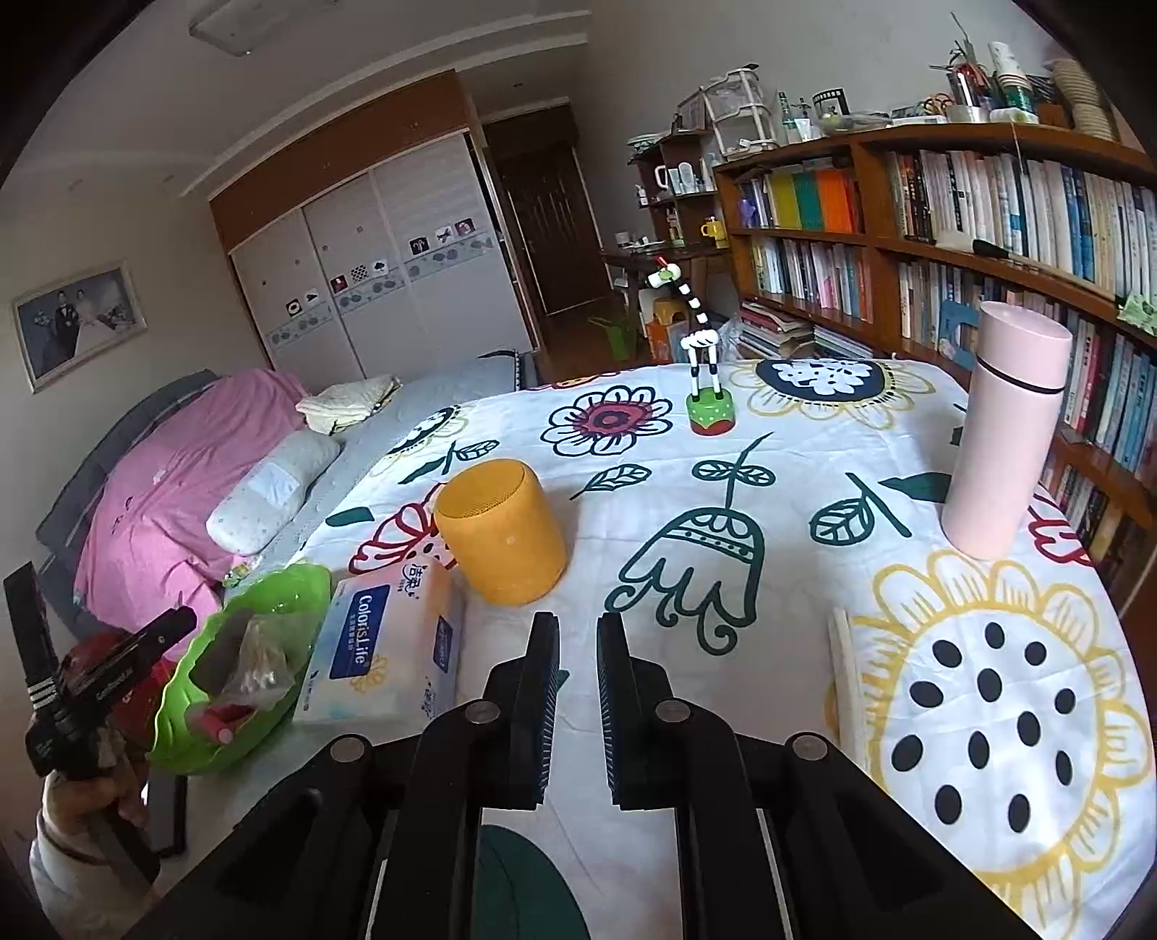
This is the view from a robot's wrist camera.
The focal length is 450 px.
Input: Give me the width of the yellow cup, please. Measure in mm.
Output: 70
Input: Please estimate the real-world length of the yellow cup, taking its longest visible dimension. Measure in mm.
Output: 98
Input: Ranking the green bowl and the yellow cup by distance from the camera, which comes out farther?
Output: green bowl
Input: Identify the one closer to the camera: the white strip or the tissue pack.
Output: white strip
